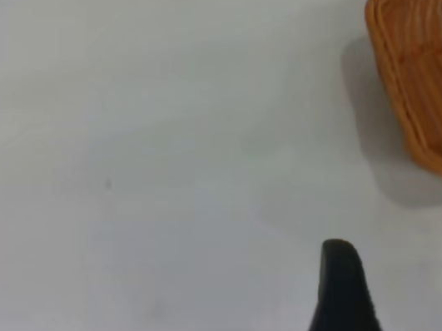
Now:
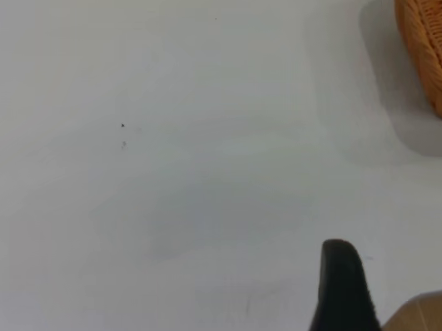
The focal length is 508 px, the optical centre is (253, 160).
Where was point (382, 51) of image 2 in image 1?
[364, 96]
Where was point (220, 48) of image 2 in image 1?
[203, 97]
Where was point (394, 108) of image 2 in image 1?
[375, 158]
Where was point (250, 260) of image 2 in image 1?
[239, 322]
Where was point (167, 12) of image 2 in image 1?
[150, 57]
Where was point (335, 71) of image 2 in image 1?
[318, 119]
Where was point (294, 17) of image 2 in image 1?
[276, 61]
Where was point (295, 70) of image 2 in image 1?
[279, 118]
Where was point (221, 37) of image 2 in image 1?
[205, 84]
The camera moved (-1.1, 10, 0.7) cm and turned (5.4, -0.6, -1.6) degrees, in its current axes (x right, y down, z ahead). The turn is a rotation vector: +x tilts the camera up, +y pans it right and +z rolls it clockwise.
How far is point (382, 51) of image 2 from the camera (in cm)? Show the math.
Same point in image 1: (364, 96)
Lens distortion: small
Corrected for the turn = (364, 96) rotated by (-5.4, 0.6, 1.6) degrees = (370, 147)
Shift in y = 147 - 51 = 96 px
Pixels from centre = 147 - 160 = -13 px
Depth = (focal length * move down - pixels from centre * move ahead) / shift = (508 * 10 - (-13) * 0.7) / 96 = (5080 - (-9.1)) / 96 = 5089.1 / 96 = 53.0 cm
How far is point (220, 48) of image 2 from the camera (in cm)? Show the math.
Same point in image 1: (203, 97)
Lens distortion: small
Corrected for the turn = (203, 97) rotated by (-5.4, 0.6, 1.6) degrees = (210, 144)
Shift in y = 144 - 48 = 96 px
Pixels from centre = 144 - 160 = -16 px
Depth = (focal length * move down - pixels from centre * move ahead) / shift = (508 * 10 - (-16) * 0.7) / 96 = (5080 - (-11.2)) / 96 = 5091.2 / 96 = 53.0 cm
